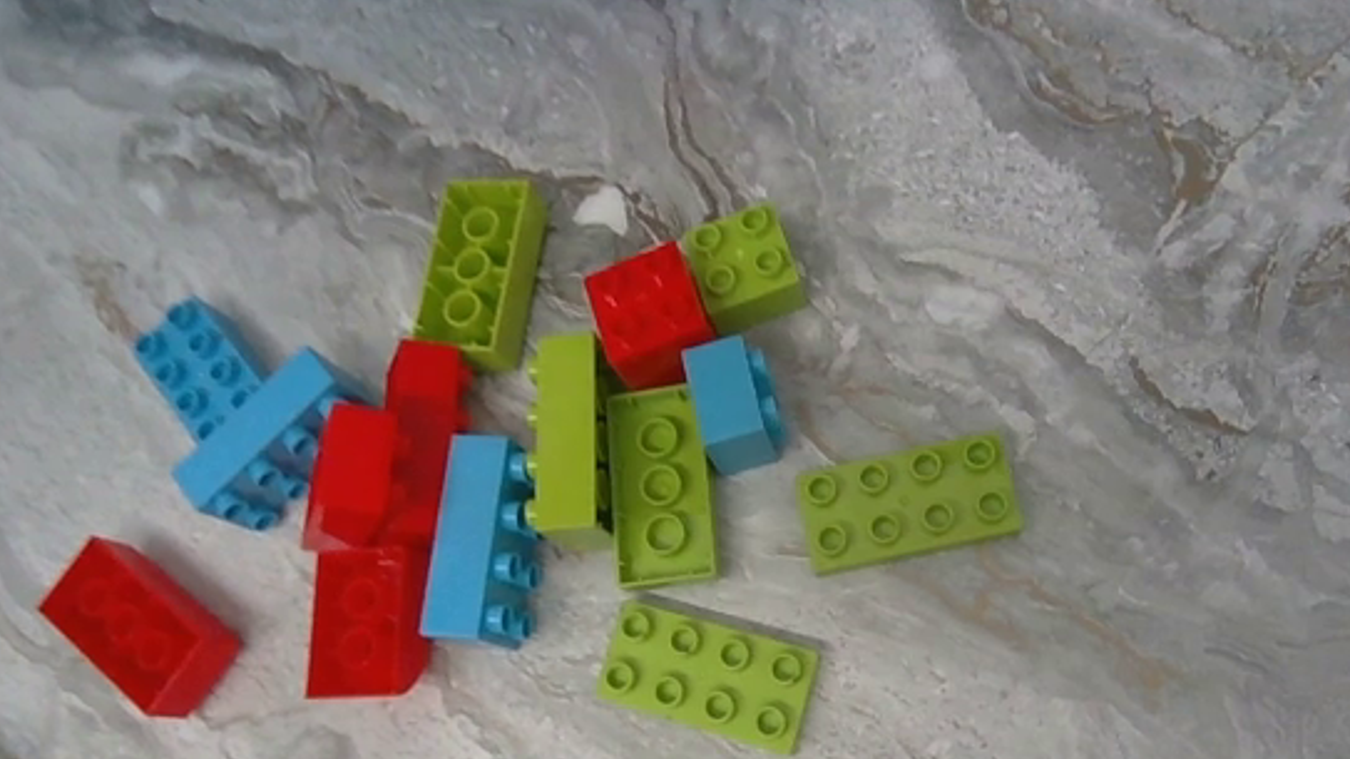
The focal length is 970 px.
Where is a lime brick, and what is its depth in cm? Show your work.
Position in the image: (941, 496)
Opposite edges: (803, 526), (1009, 481)
Size in pixels = sqrt((1009 - 803)^2 + (526 - 481)^2) = 211 px
True size: about 6.3 cm
Distance from the camera = focal length * true size / size in pixels = 970 * 6.3 / 211 = 29.0 cm
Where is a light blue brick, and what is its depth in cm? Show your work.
Position in the image: (486, 546)
Opposite edges: (474, 641), (503, 439)
Size in pixels = sqrt((503 - 474)^2 + (641 - 439)^2) = 204 px
True size: about 6.3 cm
Distance from the camera = focal length * true size / size in pixels = 970 * 6.3 / 204 = 30.0 cm
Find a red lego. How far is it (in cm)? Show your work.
Position in the image: (128, 615)
Opposite edges: (70, 568), (210, 691)
Size in pixels = sqrt((210 - 70)^2 + (691 - 568)^2) = 186 px
True size: about 6.6 cm
Distance from the camera = focal length * true size / size in pixels = 970 * 6.6 / 186 = 34.4 cm
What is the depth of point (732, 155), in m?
0.35
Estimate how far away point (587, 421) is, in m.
0.30
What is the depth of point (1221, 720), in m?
0.27
